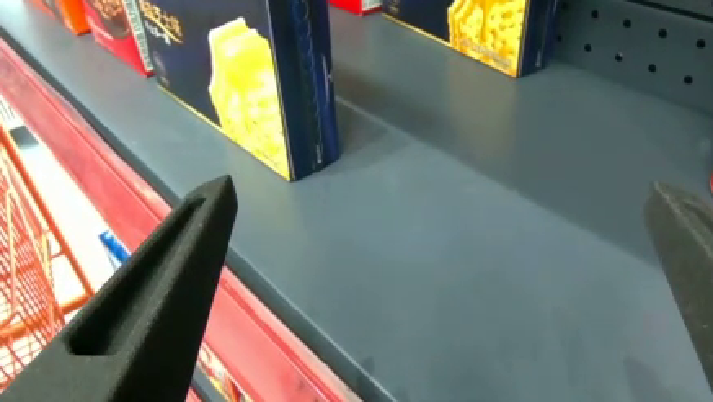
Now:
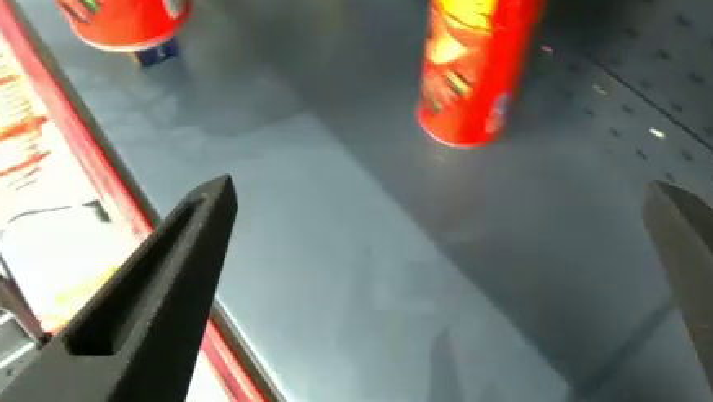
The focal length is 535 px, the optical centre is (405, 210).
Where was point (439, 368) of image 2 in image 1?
out of view
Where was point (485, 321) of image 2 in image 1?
out of view
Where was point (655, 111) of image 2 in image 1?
out of view
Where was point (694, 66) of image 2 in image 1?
out of view
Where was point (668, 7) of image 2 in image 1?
out of view
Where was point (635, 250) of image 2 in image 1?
out of view
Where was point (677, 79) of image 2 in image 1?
out of view
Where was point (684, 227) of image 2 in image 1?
on the gripper
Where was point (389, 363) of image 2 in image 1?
out of view
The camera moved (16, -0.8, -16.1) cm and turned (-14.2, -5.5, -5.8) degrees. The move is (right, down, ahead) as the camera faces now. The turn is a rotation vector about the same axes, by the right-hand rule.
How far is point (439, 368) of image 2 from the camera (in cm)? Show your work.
Same point in image 1: out of view, so can't triangulate
Depth ~ 32.3 cm
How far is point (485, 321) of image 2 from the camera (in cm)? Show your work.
Same point in image 1: out of view, so can't triangulate
Depth ~ 33.9 cm
